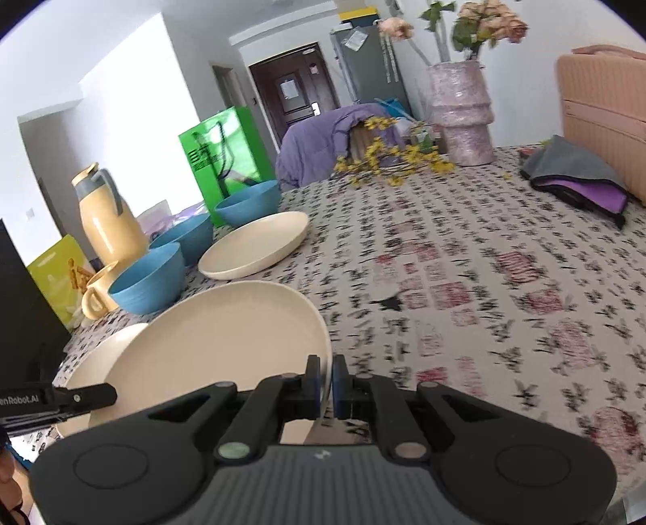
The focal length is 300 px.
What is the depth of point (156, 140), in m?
2.479
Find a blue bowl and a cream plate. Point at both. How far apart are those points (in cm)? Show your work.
Blue bowl: pixel (149, 285), depth: about 38.2 cm
Cream plate: pixel (254, 246), depth: about 51.9 cm
Offset in the image plane: about 14.7 cm
Depth offset = 51.9 - 38.2 = 13.7 cm
Total distance = sqrt(offset in the image plane^2 + depth offset^2) = sqrt(14.7^2 + 13.7^2) = 20.1 cm
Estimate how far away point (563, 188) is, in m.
0.321
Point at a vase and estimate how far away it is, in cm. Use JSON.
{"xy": [460, 103], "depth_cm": 48.1}
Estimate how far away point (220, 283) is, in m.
0.440
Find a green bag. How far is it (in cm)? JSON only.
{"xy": [225, 152], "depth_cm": 62.8}
